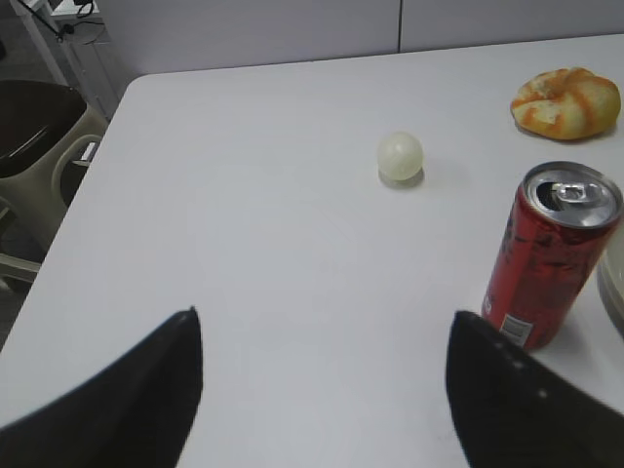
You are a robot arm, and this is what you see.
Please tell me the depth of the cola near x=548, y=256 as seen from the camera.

From the viewpoint of this photo, the cola near x=548, y=256 is 28.6 centimetres away.

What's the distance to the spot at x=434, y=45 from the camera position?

The depth at the spot at x=434, y=45 is 67.4 centimetres.

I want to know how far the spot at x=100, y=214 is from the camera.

The distance between the camera and the spot at x=100, y=214 comes out to 51.2 centimetres.

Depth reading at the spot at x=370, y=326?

From where the picture was taken, the spot at x=370, y=326 is about 39.6 centimetres away.

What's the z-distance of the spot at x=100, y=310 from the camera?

The spot at x=100, y=310 sits 42.8 centimetres from the camera.

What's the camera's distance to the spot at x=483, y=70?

Looking through the camera, the spot at x=483, y=70 is about 63.3 centimetres away.

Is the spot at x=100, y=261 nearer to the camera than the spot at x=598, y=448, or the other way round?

Of the spot at x=598, y=448 and the spot at x=100, y=261, the shallower in depth is the spot at x=598, y=448.

